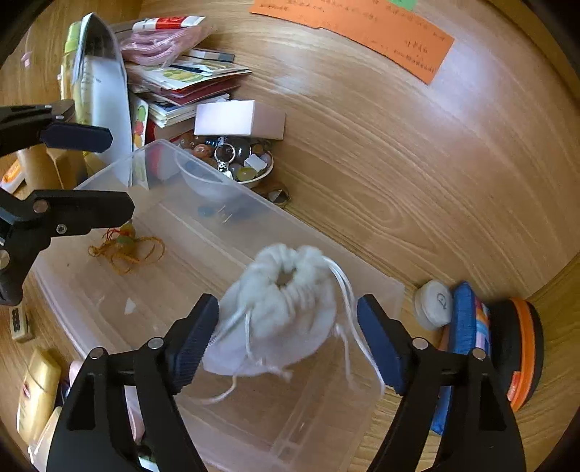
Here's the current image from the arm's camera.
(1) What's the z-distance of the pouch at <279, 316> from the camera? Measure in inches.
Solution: Roughly 4.0 in from the viewpoint.
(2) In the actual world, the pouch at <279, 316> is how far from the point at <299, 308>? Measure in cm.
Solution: roughly 1.2 cm
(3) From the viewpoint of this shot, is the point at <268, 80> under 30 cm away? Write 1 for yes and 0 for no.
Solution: 1
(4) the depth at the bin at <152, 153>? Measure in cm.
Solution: About 17.6 cm.
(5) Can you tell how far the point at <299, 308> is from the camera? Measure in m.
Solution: It's roughly 0.109 m from the lens.
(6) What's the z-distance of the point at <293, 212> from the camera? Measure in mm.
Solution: Estimated at 286 mm.
